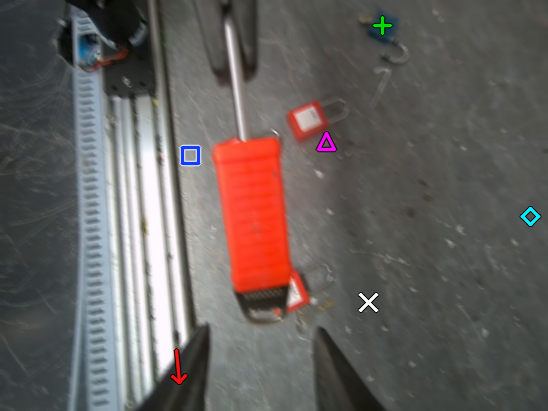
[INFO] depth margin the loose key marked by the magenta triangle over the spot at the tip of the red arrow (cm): 27.7
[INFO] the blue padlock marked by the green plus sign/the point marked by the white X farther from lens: blue padlock marked by the green plus sign
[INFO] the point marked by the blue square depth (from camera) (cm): 32.2
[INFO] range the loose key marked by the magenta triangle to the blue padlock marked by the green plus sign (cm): 19.4
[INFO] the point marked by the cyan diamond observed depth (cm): 34.6
